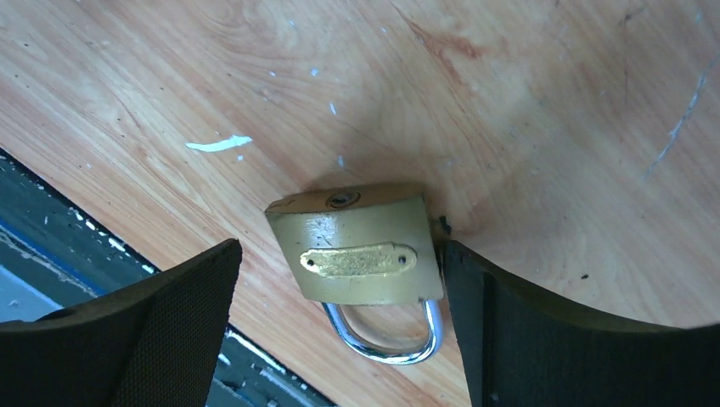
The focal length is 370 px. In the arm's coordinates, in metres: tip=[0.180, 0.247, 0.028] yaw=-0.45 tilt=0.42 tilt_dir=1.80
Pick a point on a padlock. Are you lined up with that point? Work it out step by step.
Padlock: at (351, 232)
Spot straight below the gripper: (342, 249)
Gap right in the image: about 0.006 m
Gap up in the image: about 0.013 m
Image right, in the arm's axes = (cos(yaw), sin(yaw)) = (cos(-0.45), sin(-0.45)) = (0.900, -0.435)
Image up, in the arm's axes = (-sin(yaw), cos(yaw)) = (0.435, 0.900)
Move = gap right * image right + gap up * image up = 0.006 * (0.900, -0.435) + 0.013 * (0.435, 0.900) = (0.011, 0.009) m
Goal = tip + move = (0.180, 0.247) + (0.011, 0.009) = (0.191, 0.256) m
Length of the move = sqrt(0.011^2 + 0.009^2) = 0.014 m
Lined up (within 0.02 m)? 0.014 < 0.02, so yes
